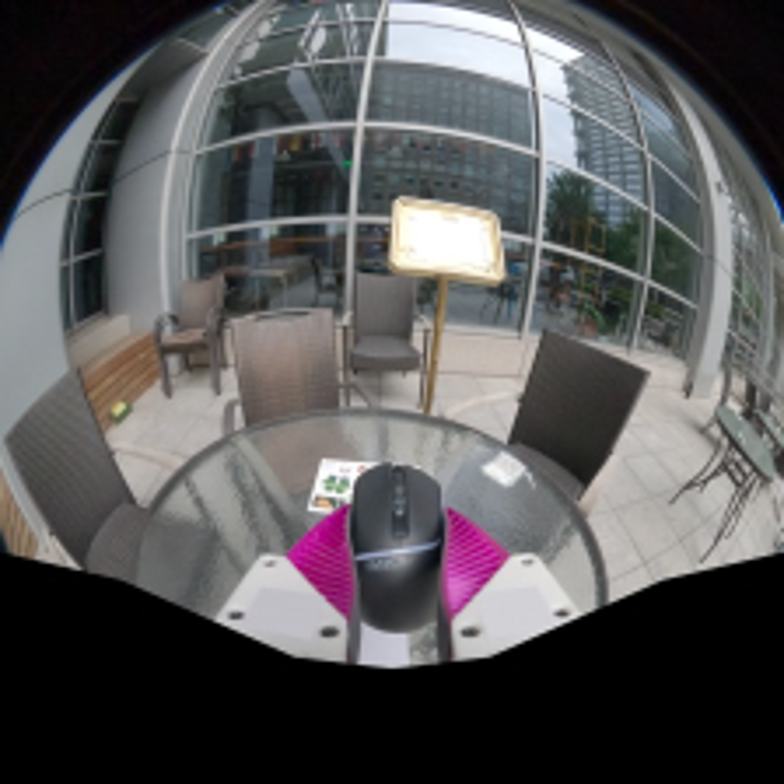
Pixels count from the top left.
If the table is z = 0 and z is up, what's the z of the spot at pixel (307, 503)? 0 cm
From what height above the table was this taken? 46 cm
